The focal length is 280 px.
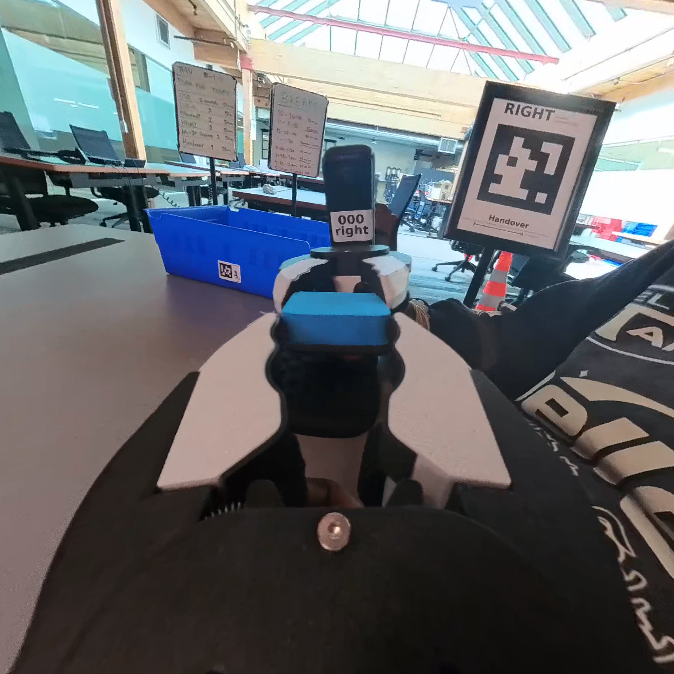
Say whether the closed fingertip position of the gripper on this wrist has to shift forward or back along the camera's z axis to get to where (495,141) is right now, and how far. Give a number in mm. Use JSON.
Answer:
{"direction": "forward", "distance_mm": 429}

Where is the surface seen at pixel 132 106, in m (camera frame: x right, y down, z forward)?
(-2.577, -2.904, 3.564)

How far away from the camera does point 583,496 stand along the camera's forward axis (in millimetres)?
58

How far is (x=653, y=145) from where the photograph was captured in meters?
3.98

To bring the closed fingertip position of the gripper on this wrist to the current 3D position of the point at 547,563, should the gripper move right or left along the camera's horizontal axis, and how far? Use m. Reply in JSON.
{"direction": "right", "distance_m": 0.037}

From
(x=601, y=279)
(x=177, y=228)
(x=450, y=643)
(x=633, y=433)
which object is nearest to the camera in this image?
(x=450, y=643)

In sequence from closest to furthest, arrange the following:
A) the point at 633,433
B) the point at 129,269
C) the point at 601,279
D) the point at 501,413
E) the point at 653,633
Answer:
the point at 501,413 < the point at 653,633 < the point at 633,433 < the point at 601,279 < the point at 129,269

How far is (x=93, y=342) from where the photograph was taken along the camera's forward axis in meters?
0.30

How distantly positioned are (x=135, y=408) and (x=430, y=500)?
250 mm

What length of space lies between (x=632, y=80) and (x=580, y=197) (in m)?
6.57

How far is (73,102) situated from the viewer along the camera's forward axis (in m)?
4.12

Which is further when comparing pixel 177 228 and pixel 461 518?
pixel 177 228

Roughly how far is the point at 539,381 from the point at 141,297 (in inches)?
20.86

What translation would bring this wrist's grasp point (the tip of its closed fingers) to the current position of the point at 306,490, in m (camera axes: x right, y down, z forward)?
(-0.019, 0.112, 0.045)

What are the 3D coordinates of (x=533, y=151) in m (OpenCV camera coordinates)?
(0.393, -0.373, 0.567)

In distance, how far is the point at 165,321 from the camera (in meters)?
0.36

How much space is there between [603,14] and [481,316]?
637.7 cm

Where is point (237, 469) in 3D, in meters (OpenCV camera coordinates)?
(-0.022, 0.030, 0.063)

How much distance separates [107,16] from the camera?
10.313ft

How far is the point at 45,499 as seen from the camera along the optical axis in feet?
0.54

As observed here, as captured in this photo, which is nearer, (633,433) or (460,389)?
(460,389)

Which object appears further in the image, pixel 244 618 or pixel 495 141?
pixel 495 141

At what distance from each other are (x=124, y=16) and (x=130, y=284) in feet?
23.61

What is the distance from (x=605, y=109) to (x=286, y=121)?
46.02 inches

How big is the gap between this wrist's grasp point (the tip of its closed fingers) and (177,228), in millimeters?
419

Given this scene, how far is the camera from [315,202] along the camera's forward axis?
171.6 cm

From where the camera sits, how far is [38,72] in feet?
12.19
